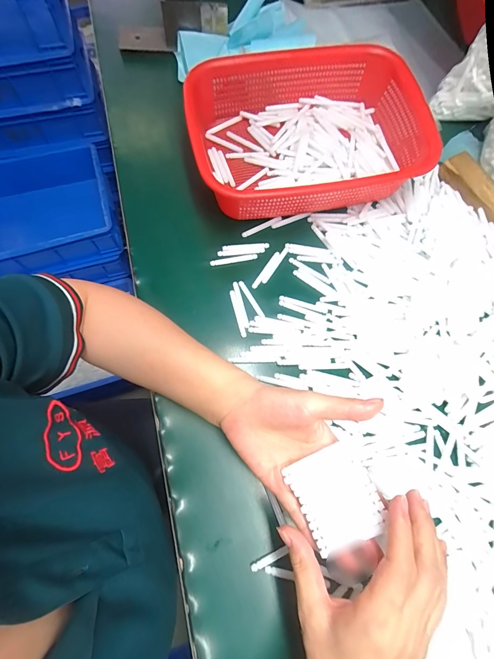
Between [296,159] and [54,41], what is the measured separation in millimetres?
652

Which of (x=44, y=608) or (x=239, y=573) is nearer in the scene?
(x=44, y=608)

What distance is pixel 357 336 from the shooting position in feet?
1.160

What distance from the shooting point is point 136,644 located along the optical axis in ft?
0.681

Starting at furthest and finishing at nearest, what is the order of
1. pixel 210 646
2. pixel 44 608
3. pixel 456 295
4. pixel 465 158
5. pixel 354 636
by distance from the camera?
1. pixel 465 158
2. pixel 456 295
3. pixel 210 646
4. pixel 354 636
5. pixel 44 608

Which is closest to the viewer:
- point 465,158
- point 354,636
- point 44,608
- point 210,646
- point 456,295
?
point 44,608

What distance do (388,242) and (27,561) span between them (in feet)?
1.461

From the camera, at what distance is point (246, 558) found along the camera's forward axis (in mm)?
284

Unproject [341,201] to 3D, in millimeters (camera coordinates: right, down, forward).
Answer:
(121, -165, 399)

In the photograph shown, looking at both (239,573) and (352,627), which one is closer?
(352,627)

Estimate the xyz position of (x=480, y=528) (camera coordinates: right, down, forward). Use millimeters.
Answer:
(223, 190, 297)

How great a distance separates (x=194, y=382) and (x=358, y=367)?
0.609 feet

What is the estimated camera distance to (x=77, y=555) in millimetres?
193

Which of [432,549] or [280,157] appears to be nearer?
[432,549]

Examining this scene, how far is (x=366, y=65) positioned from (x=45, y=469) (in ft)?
1.832

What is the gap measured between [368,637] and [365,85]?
1.898 feet

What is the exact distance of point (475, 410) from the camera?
0.338m

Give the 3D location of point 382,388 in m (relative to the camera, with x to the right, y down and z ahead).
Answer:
(0.148, 0.064, 0.339)

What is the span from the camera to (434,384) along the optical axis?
344 mm

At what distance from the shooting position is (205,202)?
1.693ft

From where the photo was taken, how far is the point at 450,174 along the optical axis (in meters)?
0.434

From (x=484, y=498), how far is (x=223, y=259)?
1.231 feet

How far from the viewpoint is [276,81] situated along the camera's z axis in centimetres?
41.3
